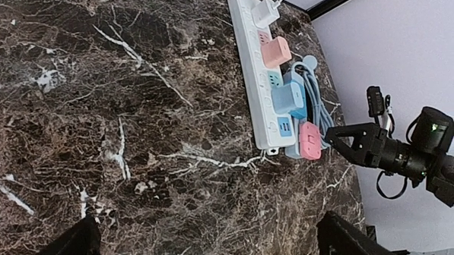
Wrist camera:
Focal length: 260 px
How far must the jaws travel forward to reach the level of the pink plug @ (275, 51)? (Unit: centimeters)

35.4

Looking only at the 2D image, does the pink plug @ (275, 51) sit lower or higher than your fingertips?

higher

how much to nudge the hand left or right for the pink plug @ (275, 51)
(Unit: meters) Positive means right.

0.115

